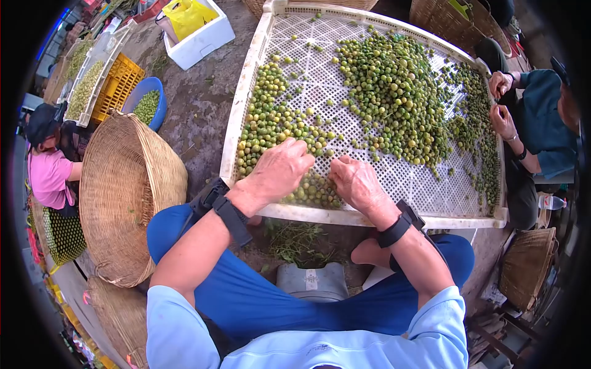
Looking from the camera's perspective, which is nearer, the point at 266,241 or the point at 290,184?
the point at 290,184

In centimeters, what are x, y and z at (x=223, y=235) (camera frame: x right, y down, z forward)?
(-10.7, 7.5, 24.1)

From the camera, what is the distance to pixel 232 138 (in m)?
0.34

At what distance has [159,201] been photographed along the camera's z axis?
14.39 inches

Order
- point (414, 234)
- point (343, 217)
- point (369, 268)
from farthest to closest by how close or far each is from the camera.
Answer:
point (369, 268) > point (343, 217) > point (414, 234)

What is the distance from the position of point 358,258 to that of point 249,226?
0.40 m

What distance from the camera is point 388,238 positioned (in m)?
0.27

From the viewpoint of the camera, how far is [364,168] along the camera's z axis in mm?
297

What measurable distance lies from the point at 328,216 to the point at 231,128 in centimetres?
24.9

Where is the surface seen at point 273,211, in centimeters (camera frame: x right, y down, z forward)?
(-4.8, 5.3, 33.3)

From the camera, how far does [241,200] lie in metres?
0.25

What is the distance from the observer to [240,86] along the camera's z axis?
345 mm

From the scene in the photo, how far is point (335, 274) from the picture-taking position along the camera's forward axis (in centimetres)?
55.8

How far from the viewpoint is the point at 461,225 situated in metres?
0.32

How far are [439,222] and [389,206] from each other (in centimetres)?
17.2

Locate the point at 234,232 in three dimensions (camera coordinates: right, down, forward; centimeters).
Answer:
(-9.0, 7.0, 24.2)

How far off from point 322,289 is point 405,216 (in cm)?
33.3

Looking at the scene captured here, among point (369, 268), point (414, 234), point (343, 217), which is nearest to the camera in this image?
point (414, 234)

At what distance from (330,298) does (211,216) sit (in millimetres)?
392

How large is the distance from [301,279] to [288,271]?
8.0 centimetres

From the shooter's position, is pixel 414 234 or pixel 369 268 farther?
pixel 369 268

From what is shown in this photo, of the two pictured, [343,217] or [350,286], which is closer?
[343,217]

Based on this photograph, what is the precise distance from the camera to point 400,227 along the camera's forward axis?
0.846ft
